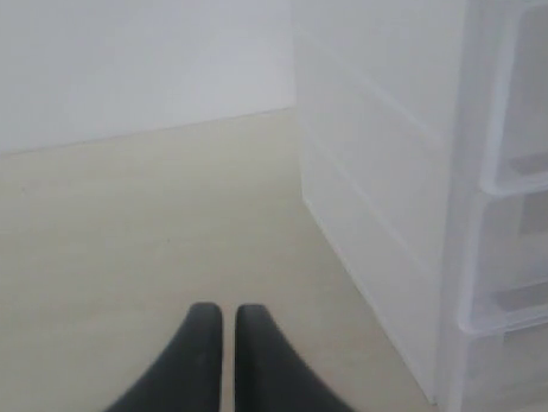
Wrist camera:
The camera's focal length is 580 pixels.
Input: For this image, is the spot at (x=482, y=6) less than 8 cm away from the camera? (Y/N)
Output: N
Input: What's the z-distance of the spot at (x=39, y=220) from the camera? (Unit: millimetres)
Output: 526 mm
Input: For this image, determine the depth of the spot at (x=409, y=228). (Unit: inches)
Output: 11.9 in
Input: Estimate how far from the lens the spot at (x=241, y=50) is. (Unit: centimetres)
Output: 65.5 cm
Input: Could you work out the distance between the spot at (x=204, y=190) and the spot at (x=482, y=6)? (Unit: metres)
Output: 0.374 m
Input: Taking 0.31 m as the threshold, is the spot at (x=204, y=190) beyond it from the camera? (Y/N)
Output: Y
